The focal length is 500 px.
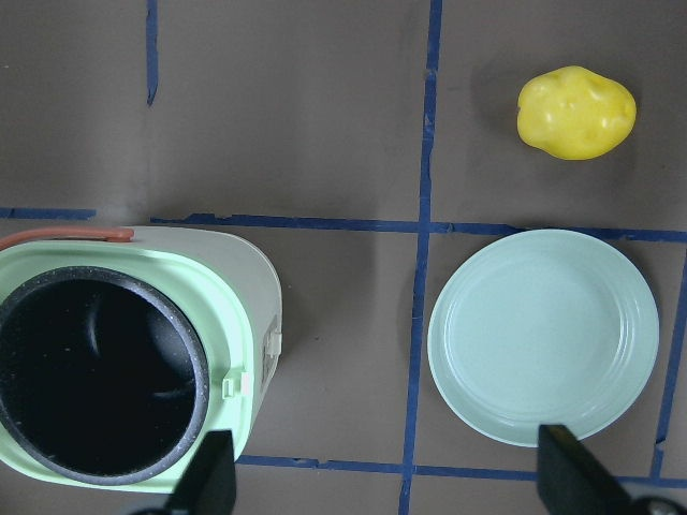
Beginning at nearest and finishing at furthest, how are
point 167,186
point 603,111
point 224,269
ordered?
point 224,269 < point 603,111 < point 167,186

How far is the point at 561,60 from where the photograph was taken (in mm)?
417

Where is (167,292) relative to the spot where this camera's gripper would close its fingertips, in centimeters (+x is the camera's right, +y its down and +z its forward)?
(-11.4, -3.8, 12.2)

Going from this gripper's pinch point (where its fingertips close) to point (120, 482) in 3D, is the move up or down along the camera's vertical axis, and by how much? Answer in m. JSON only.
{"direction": "down", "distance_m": 0.074}

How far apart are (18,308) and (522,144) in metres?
0.39

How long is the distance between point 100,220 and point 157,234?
0.444 feet

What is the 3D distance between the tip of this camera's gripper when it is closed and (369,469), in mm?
365

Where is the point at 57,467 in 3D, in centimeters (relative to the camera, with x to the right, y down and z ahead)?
(-18.0, 13.1, 30.3)

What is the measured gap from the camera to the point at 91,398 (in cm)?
36.3

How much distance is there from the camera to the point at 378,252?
45.3cm

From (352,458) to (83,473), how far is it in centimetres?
26.0

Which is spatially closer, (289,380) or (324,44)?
(324,44)

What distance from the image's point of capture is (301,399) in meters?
0.48

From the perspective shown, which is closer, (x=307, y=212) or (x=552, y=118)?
(x=552, y=118)

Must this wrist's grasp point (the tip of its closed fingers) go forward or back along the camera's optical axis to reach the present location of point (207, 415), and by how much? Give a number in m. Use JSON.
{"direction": "forward", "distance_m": 0.137}

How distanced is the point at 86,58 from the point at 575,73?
0.41 m

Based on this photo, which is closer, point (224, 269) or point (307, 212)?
point (224, 269)

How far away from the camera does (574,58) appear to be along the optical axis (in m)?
0.42

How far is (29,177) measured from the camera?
1.497ft

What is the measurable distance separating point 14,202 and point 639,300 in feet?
1.89

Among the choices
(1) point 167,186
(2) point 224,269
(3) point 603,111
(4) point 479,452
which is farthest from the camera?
(4) point 479,452

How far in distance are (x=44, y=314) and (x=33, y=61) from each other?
0.25 m

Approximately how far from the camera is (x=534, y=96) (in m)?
0.39

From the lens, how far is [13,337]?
30.5 centimetres

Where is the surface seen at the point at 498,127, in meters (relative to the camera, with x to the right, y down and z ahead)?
(0.129, -0.110, 0.429)

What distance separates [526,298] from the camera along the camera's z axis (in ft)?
1.47

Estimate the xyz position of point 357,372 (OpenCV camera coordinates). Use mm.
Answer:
(8, 113, 474)
